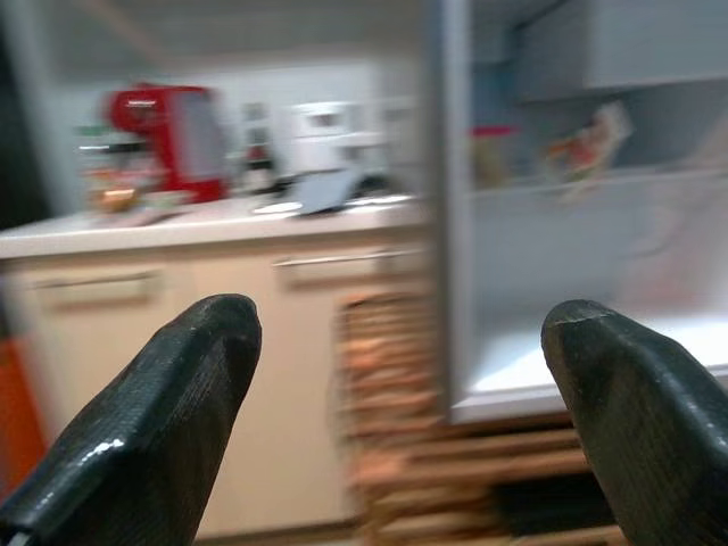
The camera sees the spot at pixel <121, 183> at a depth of 87.7 centimeters.
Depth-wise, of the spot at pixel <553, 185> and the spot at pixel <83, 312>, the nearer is the spot at pixel <553, 185>.
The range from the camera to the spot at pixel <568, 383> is 9.2 centimeters.
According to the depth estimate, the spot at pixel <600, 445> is 8.1 centimeters from the camera.
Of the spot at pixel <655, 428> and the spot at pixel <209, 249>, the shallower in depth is the spot at pixel <655, 428>.
